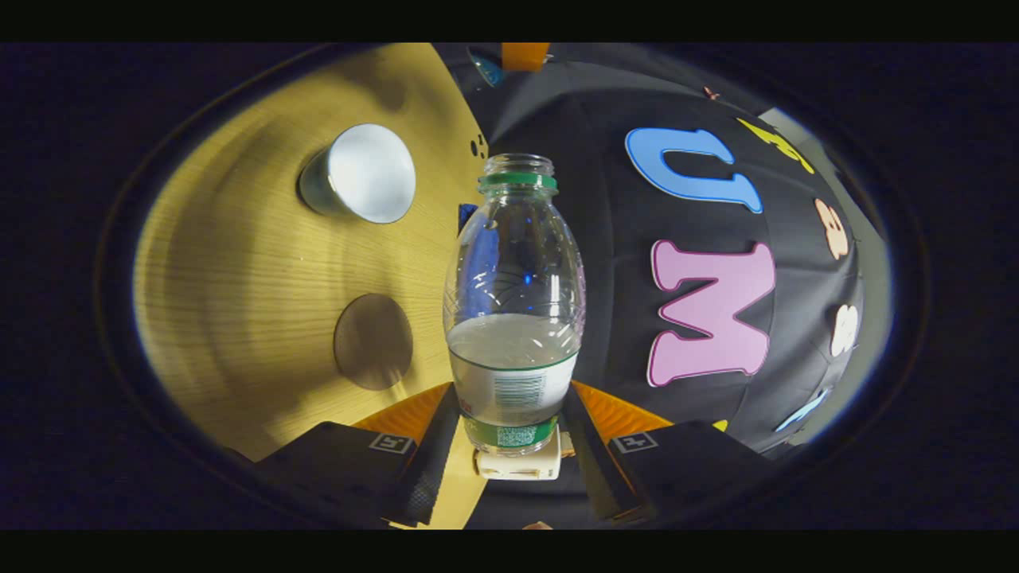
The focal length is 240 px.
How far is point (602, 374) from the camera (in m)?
0.46
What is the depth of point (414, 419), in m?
0.09
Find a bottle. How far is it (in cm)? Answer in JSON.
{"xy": [514, 275], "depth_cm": 9.0}
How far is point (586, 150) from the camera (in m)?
0.44
